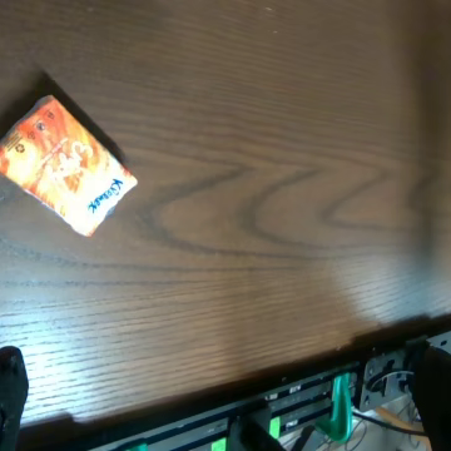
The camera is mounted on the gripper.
Before grasping the orange box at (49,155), should you move the gripper right?
a) No
b) Yes
Answer: a)
how far do the fingers have to go forward to get to the orange box
a) 8.4 centimeters
b) 15.6 centimeters
Answer: b)
